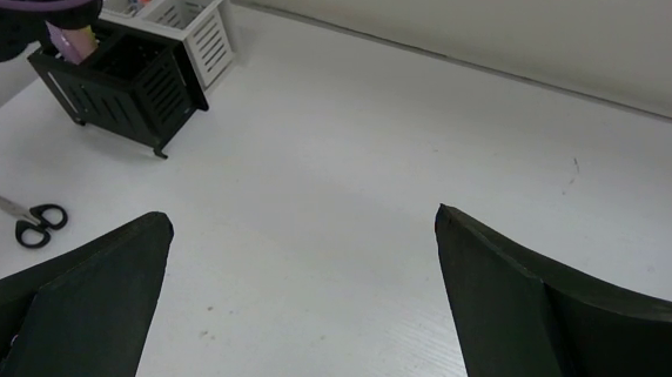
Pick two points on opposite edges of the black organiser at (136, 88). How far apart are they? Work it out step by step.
Actual span ≈ 15.2 cm
Edges: (100, 127), (139, 30)
Apparent span = sqrt((139 - 100)^2 + (127 - 30)^2) = 105 px
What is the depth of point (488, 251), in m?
0.104
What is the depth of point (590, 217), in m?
0.531
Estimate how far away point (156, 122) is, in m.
0.618
